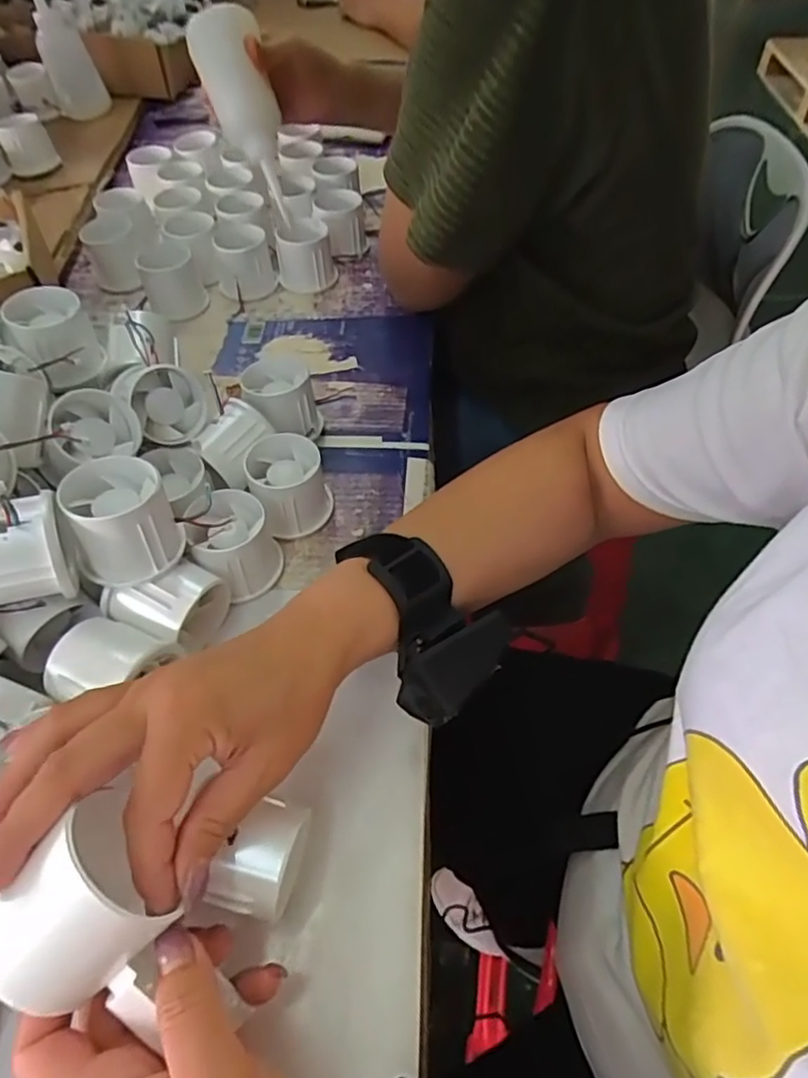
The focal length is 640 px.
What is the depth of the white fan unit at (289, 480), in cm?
43.6
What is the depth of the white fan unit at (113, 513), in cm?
35.5
